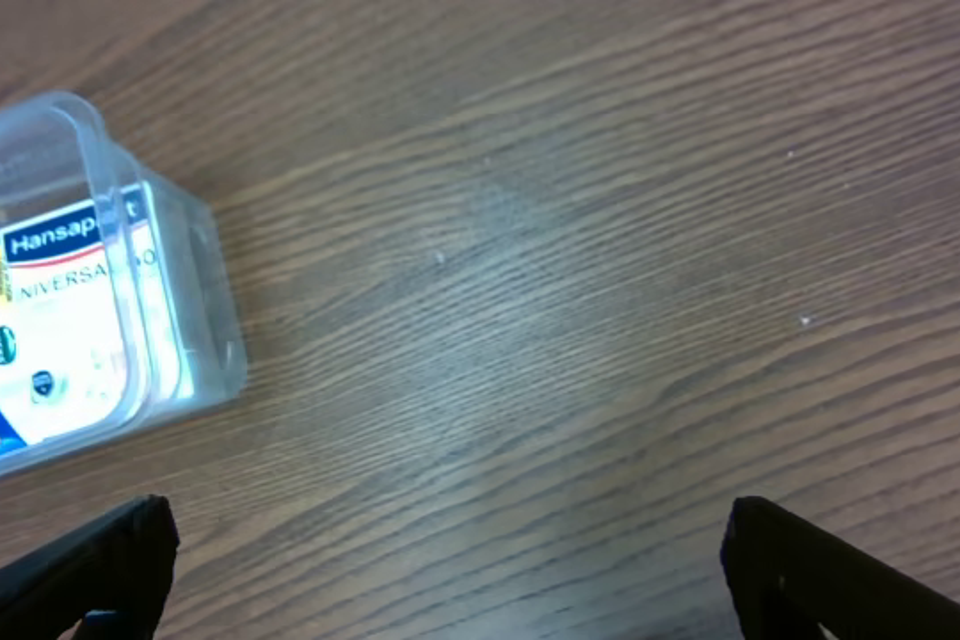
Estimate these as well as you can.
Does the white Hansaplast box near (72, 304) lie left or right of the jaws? left
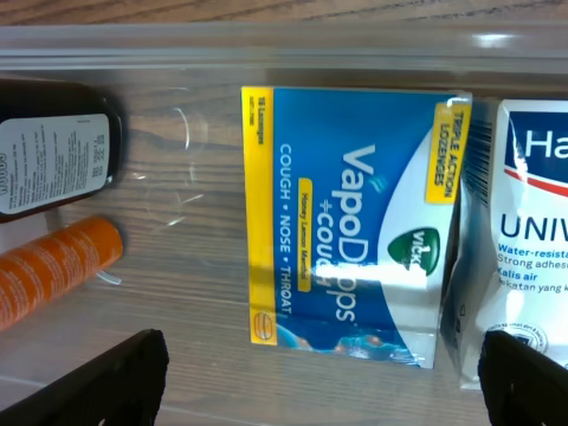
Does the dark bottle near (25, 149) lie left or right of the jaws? left
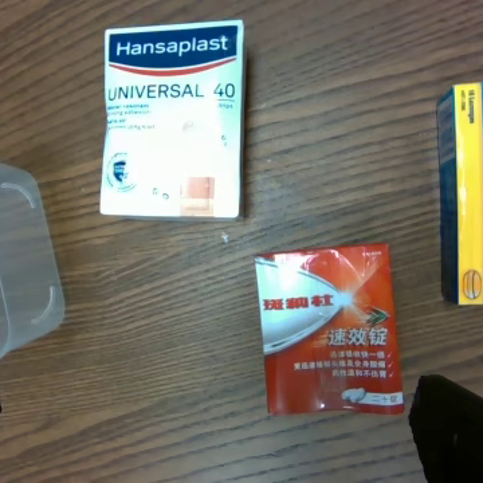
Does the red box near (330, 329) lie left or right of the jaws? right
